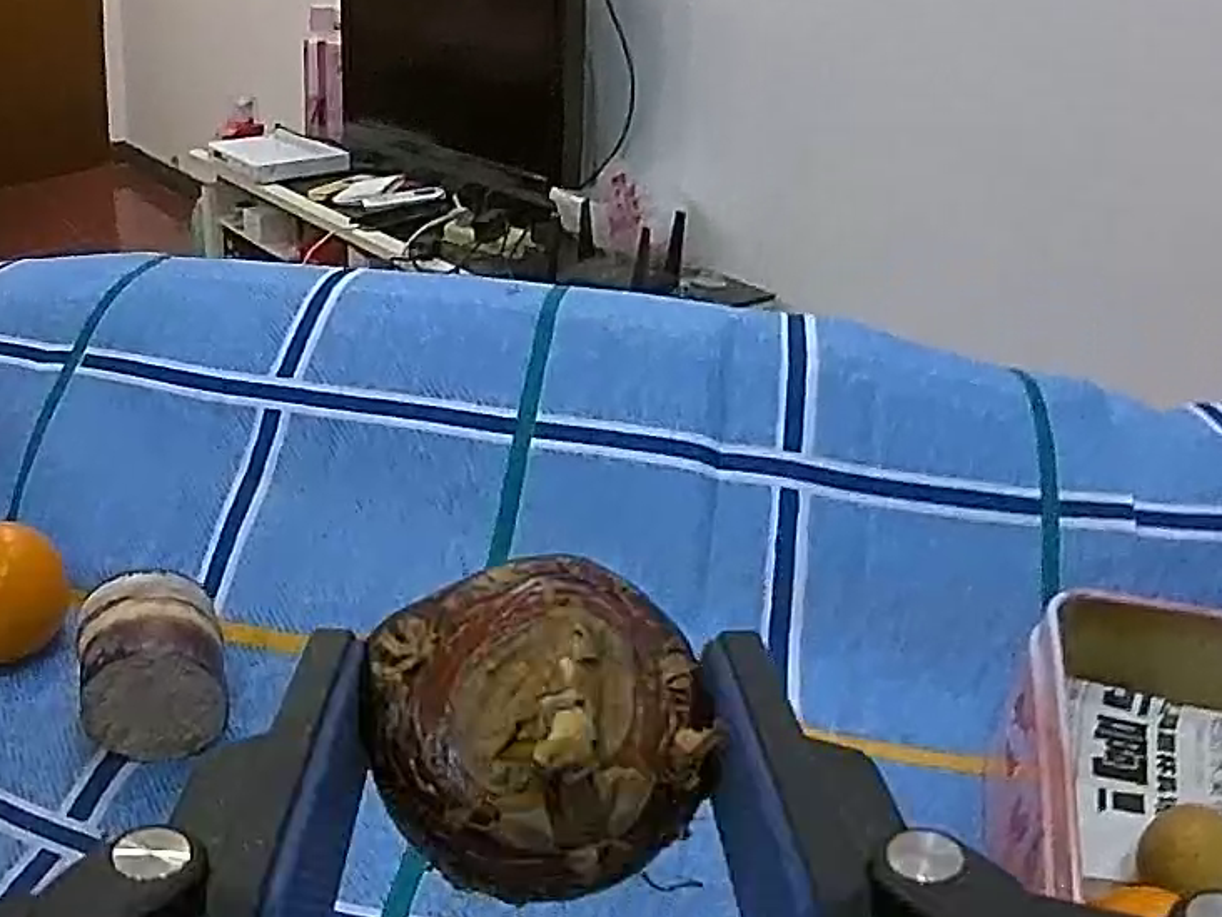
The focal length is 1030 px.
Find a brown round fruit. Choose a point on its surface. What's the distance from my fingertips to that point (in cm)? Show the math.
Where the fingertips would meet: at (535, 678), depth ≈ 12.9 cm
Brown round fruit: at (538, 724), depth ≈ 10.0 cm
Ahead = object depth − fingertip depth = 10.0 − 12.9 = -2.9 cm
Right of the fingertips ≈ 0.0 cm
Down from the fingertips ≈ -0.3 cm
Distance = √(ahead² + right² + down²) = √((-2.9)² + 0.0² + (-0.3)²) = 2.9 cm
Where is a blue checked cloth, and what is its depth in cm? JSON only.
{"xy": [316, 445], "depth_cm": 30.5}
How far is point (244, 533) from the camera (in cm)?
28.9
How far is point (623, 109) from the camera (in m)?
1.761
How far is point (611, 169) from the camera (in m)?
1.799
